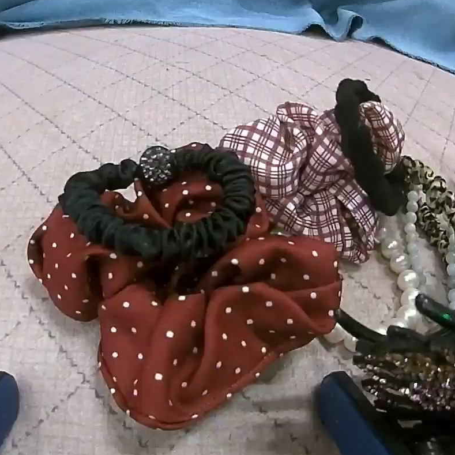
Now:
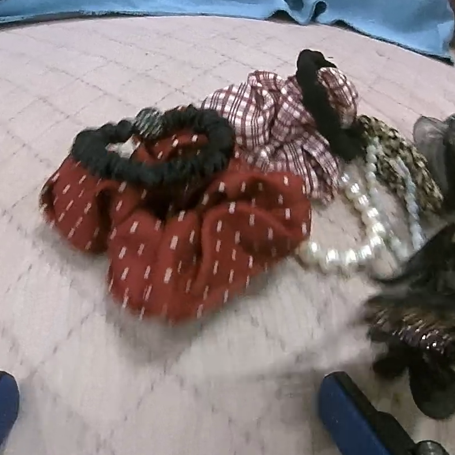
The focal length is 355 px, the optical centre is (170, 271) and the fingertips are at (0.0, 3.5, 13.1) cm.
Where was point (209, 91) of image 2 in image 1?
[231, 123]
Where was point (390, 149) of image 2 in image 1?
[435, 202]
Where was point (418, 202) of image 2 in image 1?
out of view
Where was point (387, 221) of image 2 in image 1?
[425, 284]
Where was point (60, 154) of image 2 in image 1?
[58, 191]
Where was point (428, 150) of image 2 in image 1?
out of view
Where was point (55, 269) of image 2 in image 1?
[44, 329]
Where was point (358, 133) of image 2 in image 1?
[400, 177]
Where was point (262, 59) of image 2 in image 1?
[293, 79]
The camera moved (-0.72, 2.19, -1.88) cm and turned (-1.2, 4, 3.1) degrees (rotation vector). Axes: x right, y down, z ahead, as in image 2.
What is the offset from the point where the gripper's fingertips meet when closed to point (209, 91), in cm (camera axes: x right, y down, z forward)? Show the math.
Match in image 1: (231, 123)
Lens distortion: too large to triangulate
Estimated depth ≈ 21.0 cm
Right of the camera ≈ 2.6 cm
Down from the camera ≈ -11.7 cm
Offset = (right, down, depth) - fingertips = (2.6, -11.7, 21.0) - (0.0, 3.5, 13.1) = (2.6, -15.2, 7.9) cm
Would closing now pinch that exact spot? no
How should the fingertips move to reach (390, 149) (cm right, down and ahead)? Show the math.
Match in image 1: (435, 202)
Lens distortion: too large to triangulate
Estimated depth ≈ 14.0 cm
Right of the camera ≈ 10.6 cm
Down from the camera ≈ -5.9 cm
Offset = (right, down, depth) - fingertips = (10.6, -5.9, 14.0) - (0.0, 3.5, 13.1) = (10.6, -9.4, 0.9) cm
Would closing now pinch that exact spot? no
